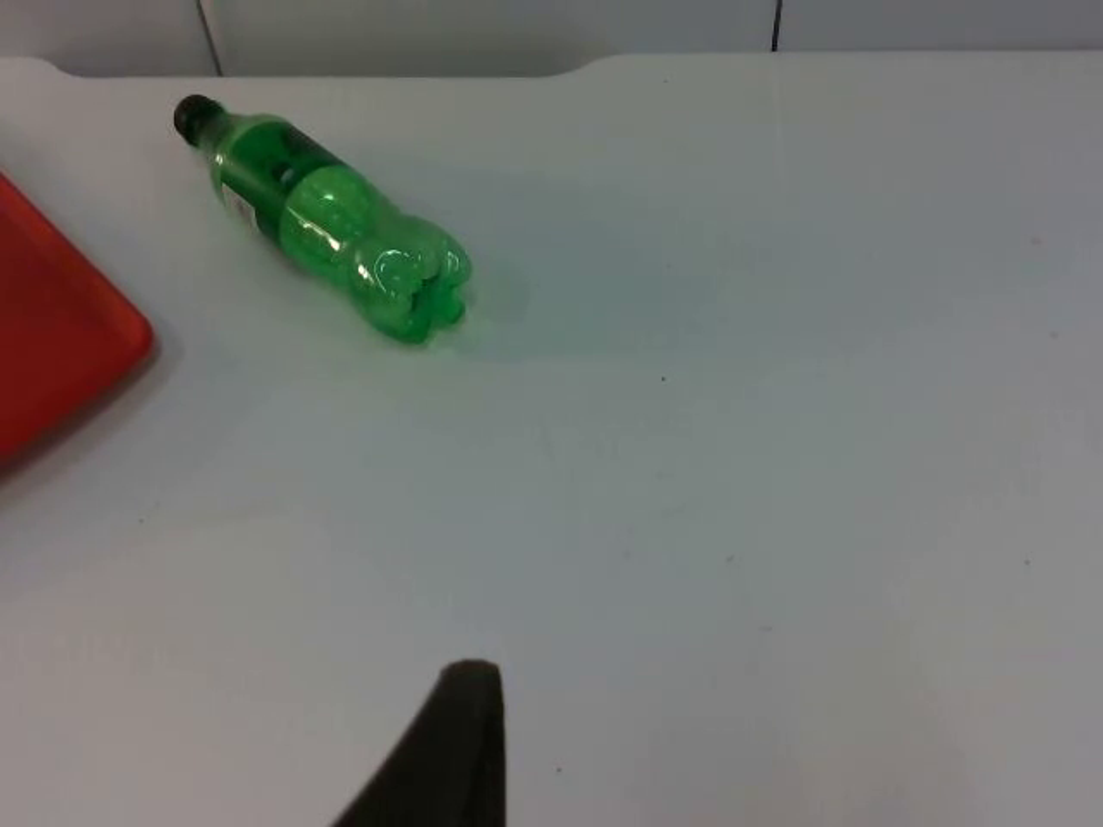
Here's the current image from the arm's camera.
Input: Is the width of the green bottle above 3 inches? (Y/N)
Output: N
